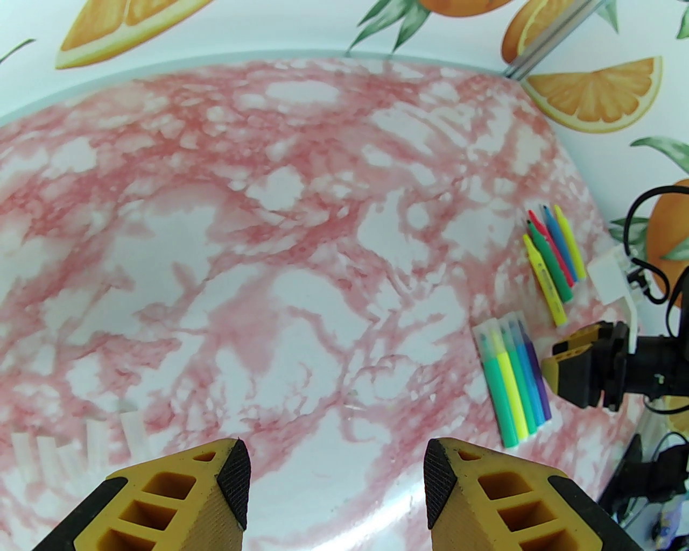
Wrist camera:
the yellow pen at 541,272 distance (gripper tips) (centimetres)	38.6
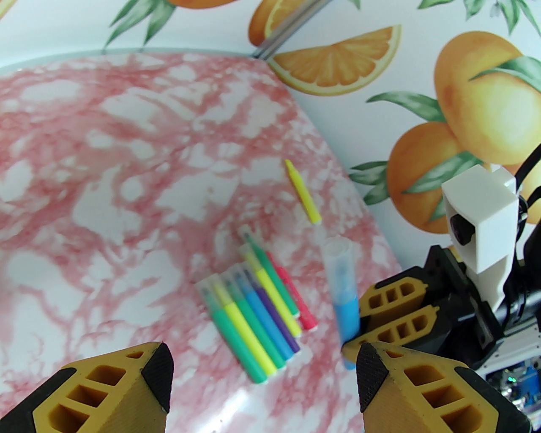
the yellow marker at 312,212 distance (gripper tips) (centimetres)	37.5
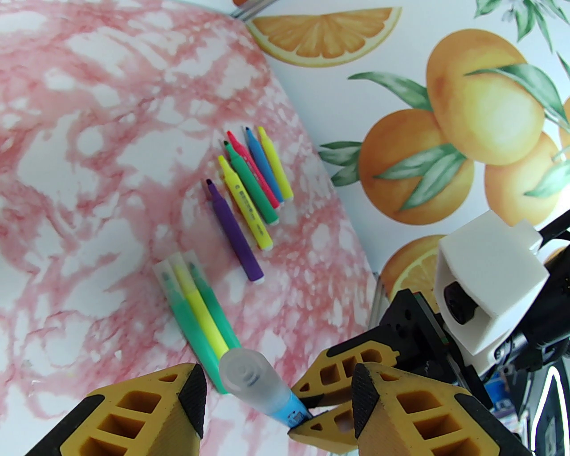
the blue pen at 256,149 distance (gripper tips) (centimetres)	34.4
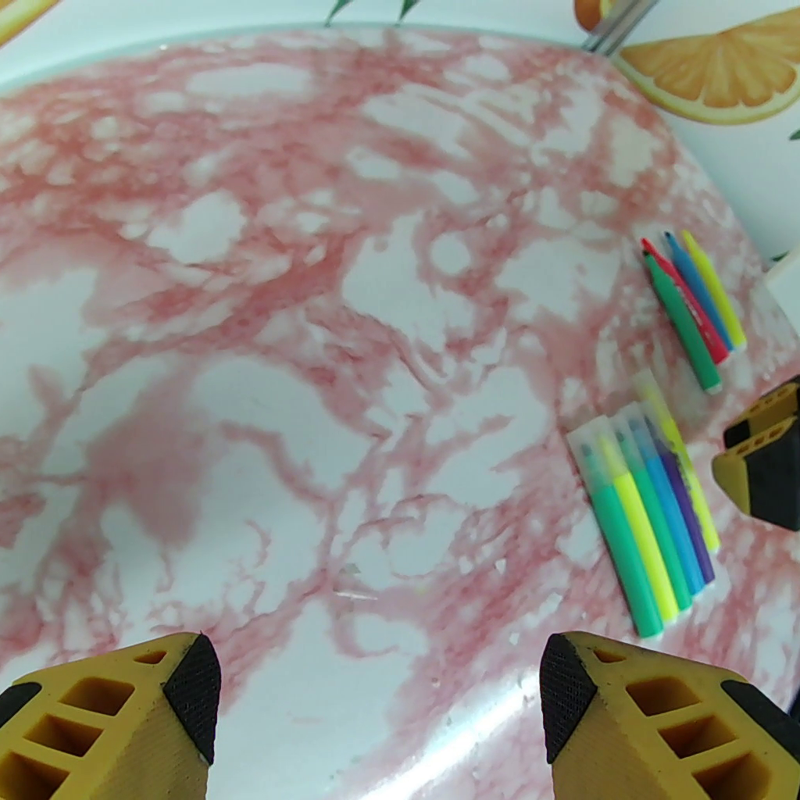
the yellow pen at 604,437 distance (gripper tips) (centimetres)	22.1
